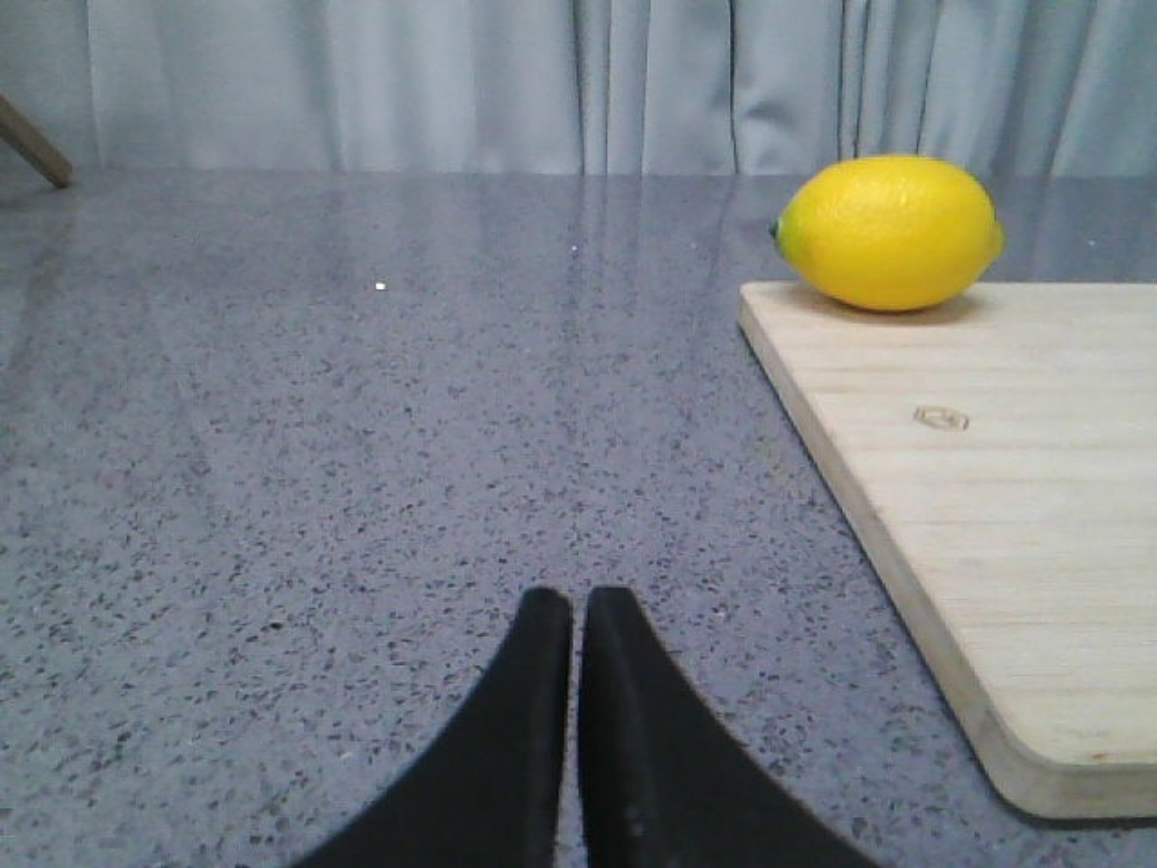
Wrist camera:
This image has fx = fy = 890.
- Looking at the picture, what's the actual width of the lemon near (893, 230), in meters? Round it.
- Around 0.06 m
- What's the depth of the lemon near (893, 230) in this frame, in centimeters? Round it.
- Around 35 cm
